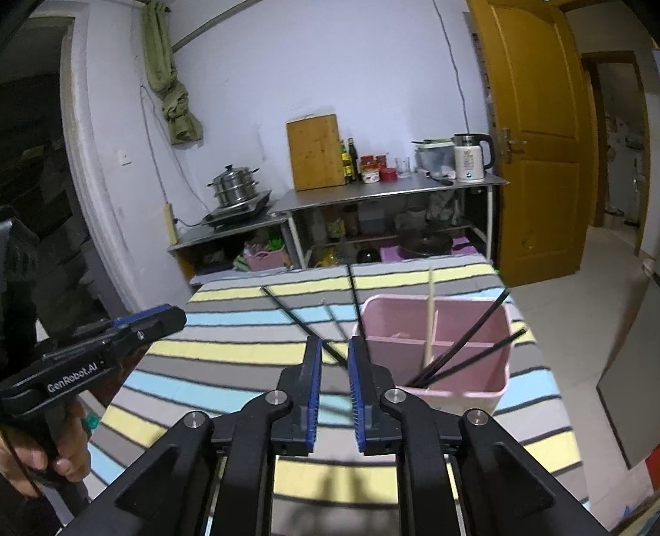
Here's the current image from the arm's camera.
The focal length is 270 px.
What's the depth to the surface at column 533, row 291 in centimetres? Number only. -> 135
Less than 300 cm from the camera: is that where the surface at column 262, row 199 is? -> yes
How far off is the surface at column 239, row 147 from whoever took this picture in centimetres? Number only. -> 154
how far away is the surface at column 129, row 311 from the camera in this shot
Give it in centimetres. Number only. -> 122
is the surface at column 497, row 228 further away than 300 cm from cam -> no
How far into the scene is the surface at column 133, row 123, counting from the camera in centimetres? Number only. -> 102
